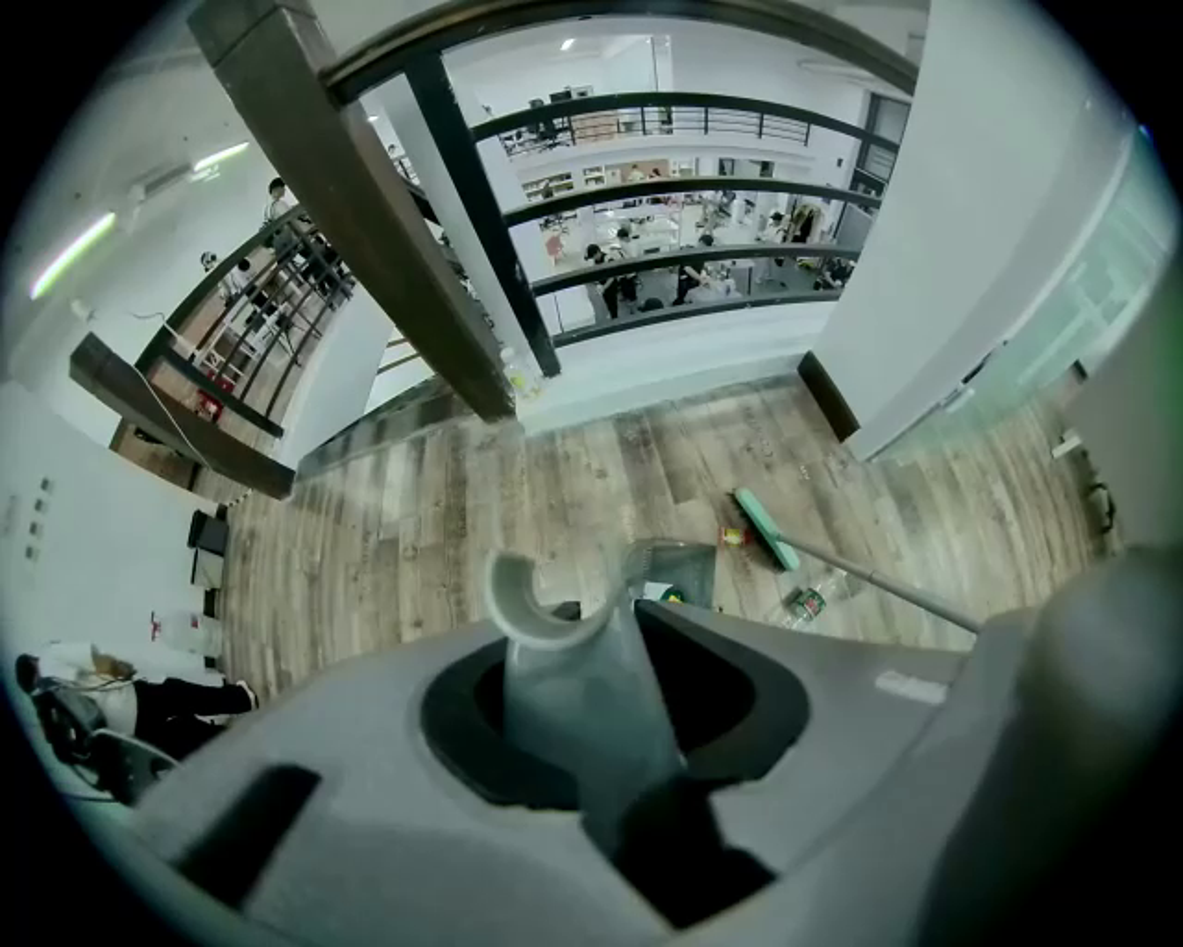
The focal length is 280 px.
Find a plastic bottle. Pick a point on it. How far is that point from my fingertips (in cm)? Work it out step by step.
Where the fingertips would meet: at (617, 598), depth: about 11.0 cm
Plastic bottle: at (524, 380), depth: about 79.9 cm
Forward = object depth - fingertip depth = 79.9 - 11.0 = 68.9 cm
Right of the fingertips: about -23.1 cm
Down from the fingertips: about -32.4 cm
Total distance = sqrt(forward^2 + right^2 + down^2) = sqrt(68.9^2 + (-23.1)^2 + (-32.4)^2) = 79.6 cm
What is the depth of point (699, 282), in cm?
69.7
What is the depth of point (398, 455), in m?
1.02
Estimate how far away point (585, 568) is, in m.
0.75
